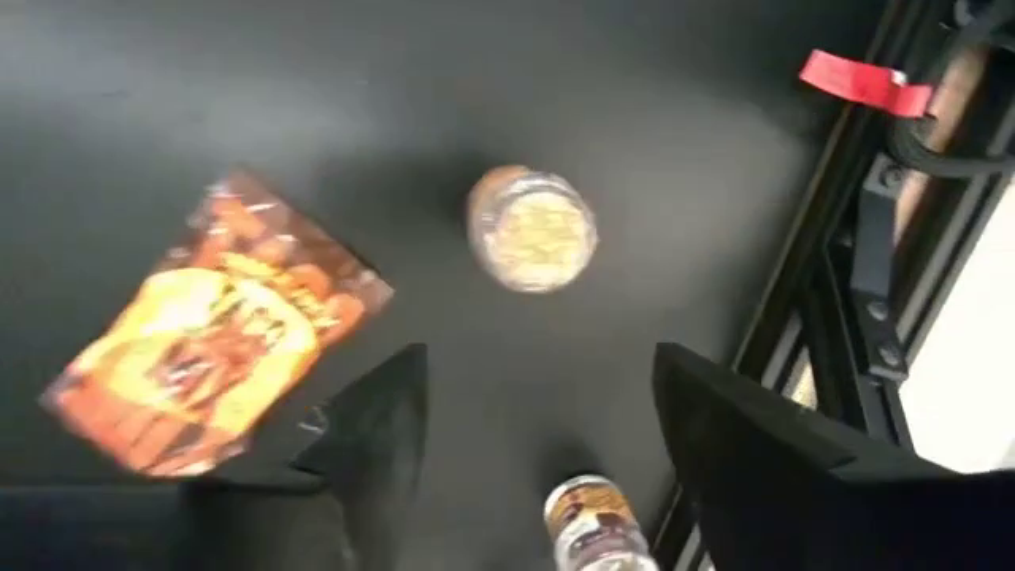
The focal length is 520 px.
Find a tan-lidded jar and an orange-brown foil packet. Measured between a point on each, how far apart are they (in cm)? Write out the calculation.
Tan-lidded jar: pixel (532, 227), depth ≈ 16.8 cm
Orange-brown foil packet: pixel (214, 349), depth ≈ 21.5 cm
Gap in the image plane ≈ 13.9 cm
Depth gap = 21.5 − 16.8 = 4.7 cm
Distance = √(gap in the image plane² + depth gap²) = √(13.9² + 4.7²) = 14.7 cm
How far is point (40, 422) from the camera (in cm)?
22.6
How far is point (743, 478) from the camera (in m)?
0.07
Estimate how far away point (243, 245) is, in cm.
20.8
